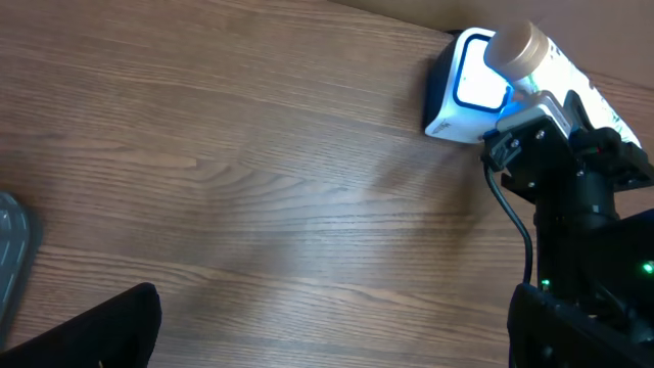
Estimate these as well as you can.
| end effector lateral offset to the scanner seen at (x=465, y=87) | right 0.163 m |
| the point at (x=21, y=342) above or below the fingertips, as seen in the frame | below |
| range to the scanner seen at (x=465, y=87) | 0.397 m |
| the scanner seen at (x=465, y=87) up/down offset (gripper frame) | up 0.003 m |
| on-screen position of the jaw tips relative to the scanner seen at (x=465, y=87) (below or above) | below |
